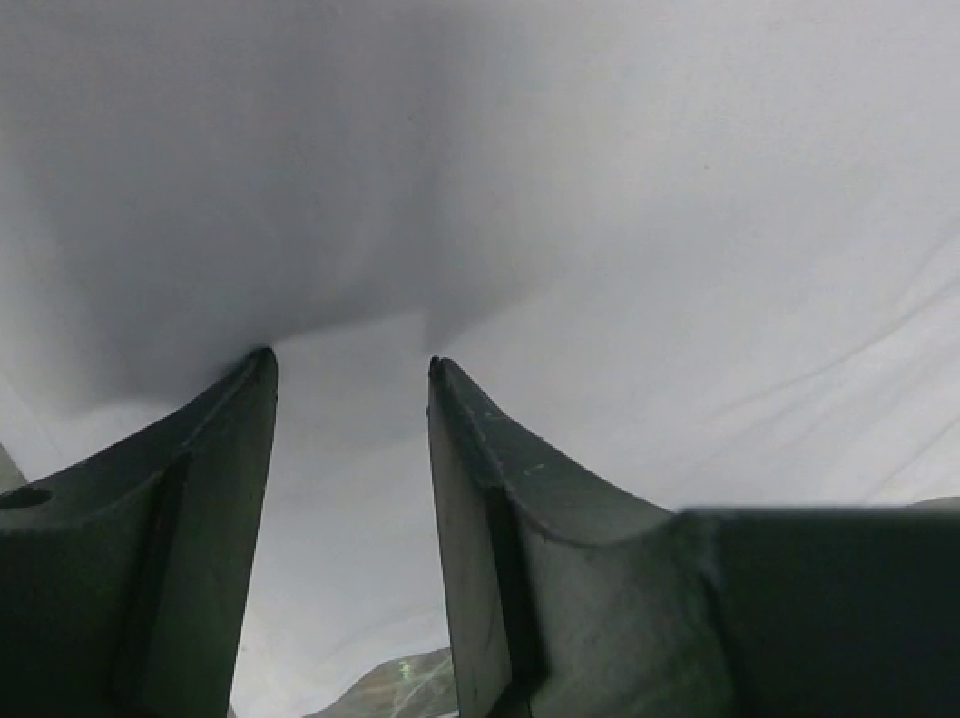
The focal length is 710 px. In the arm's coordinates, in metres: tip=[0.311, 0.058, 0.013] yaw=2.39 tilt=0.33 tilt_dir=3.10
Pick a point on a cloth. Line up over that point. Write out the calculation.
Cloth: pixel (587, 124)
Where the gripper would land: (342, 351)
Error right in the image ~ 0.048 m
Error up in the image ~ 0.049 m
Image right, in the arm's axes = (cos(yaw), sin(yaw)) = (cos(2.39), sin(2.39)) = (-0.731, 0.683)
Image up, in the arm's axes = (-sin(yaw), cos(yaw)) = (-0.683, -0.731)
Move = error right * image right + error up * image up = 0.048 * (-0.731, 0.683) + 0.049 * (-0.683, -0.731) = (-0.069, -0.003) m
New position = tip + move = (0.311, 0.058) + (-0.069, -0.003) = (0.242, 0.055) m
Length of the move = sqrt((-0.069)**2 + (-0.003)**2) = 0.069 m
Already lined up (within 0.02 m)? 0.069 >= 0.02, so no
